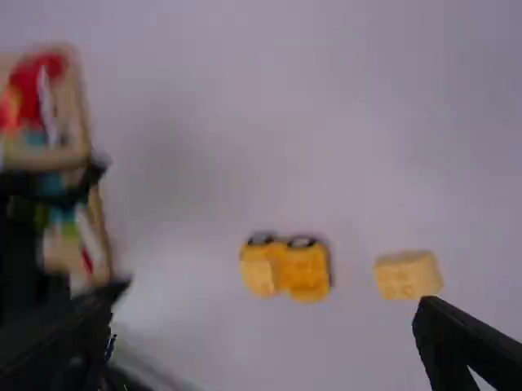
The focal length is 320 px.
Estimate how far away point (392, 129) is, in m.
0.26
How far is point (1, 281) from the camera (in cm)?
22.0
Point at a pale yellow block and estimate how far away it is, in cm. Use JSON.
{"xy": [406, 274], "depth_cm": 26.6}
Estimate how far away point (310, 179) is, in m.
0.31
